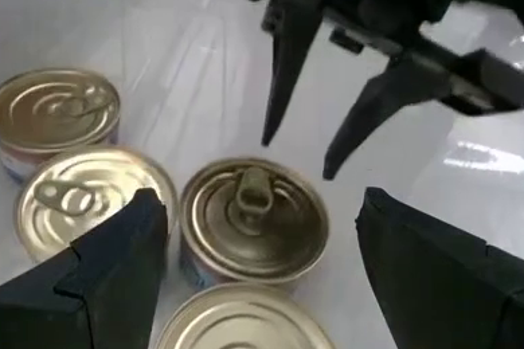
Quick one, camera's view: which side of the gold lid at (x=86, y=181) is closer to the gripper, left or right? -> right
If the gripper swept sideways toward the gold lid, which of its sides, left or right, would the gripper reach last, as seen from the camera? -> left
